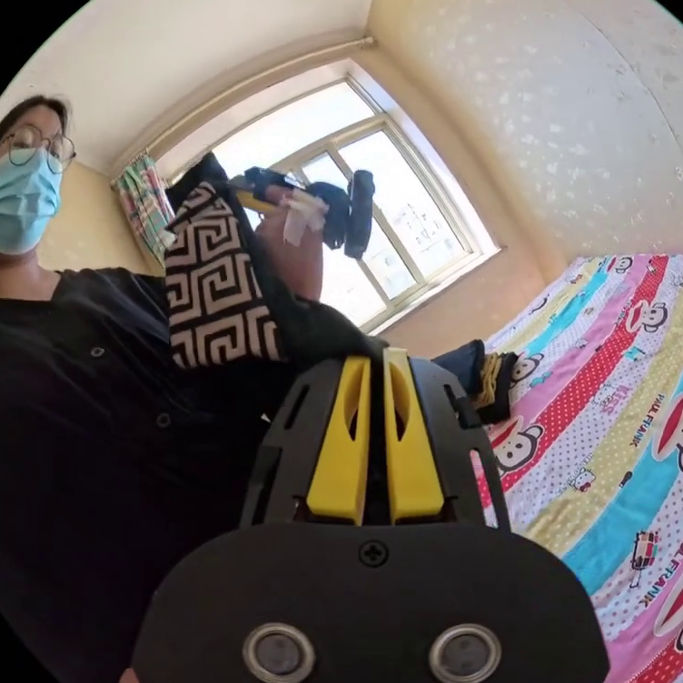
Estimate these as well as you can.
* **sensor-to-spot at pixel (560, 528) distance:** 0.28 metres
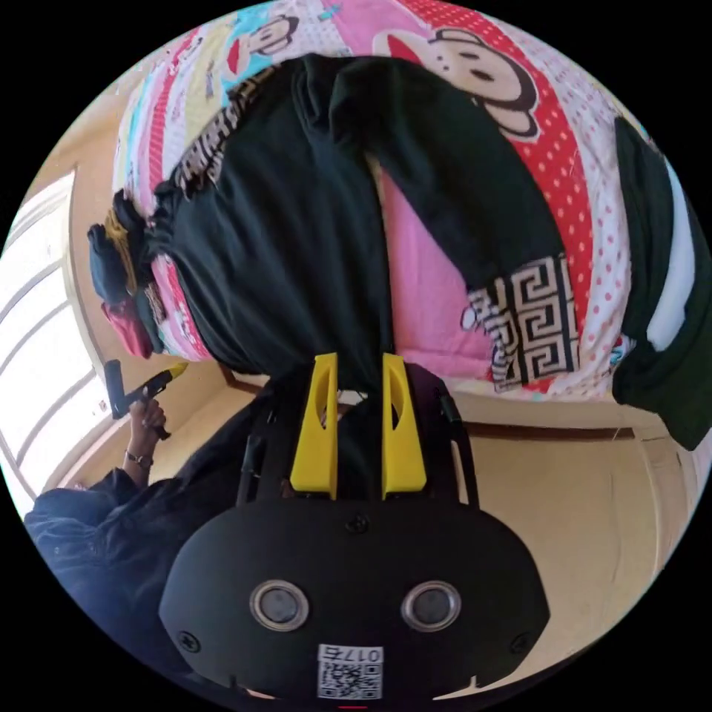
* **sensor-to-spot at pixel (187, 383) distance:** 1.23 metres
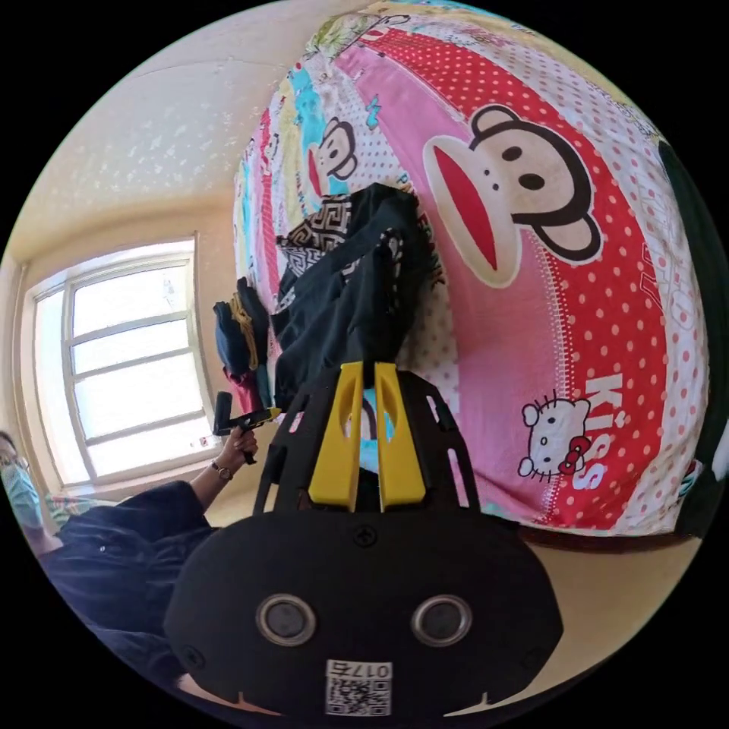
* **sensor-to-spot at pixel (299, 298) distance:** 0.41 metres
